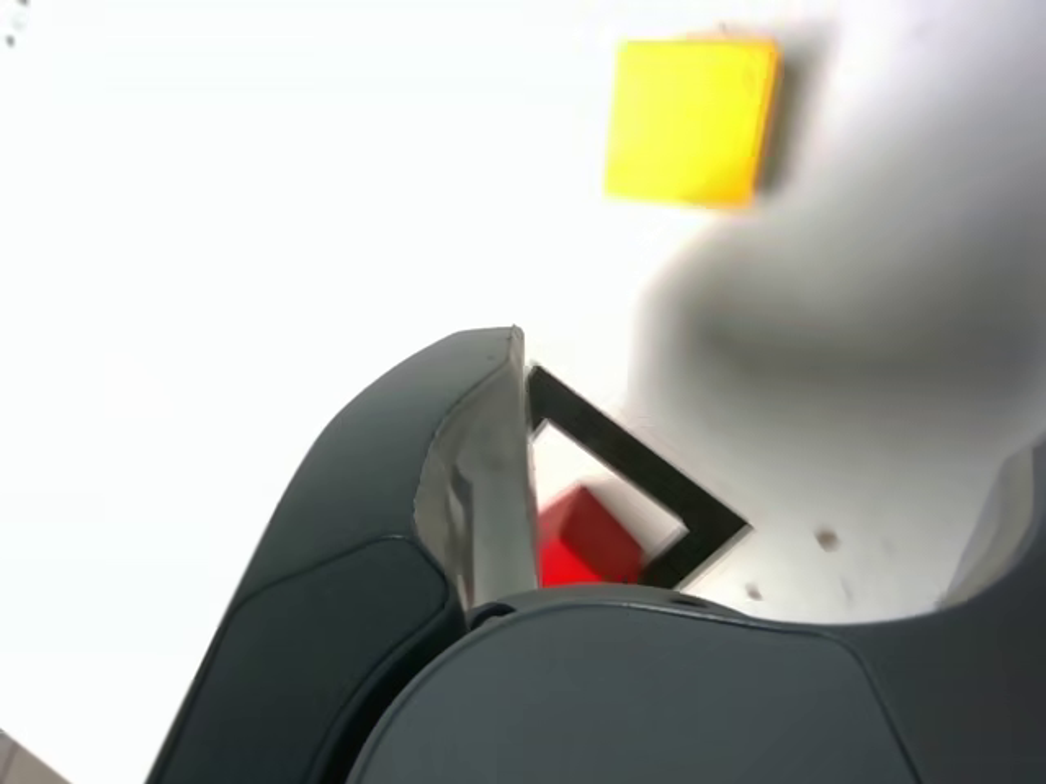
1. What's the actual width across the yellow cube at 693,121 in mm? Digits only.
41
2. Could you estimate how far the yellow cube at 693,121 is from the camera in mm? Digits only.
166
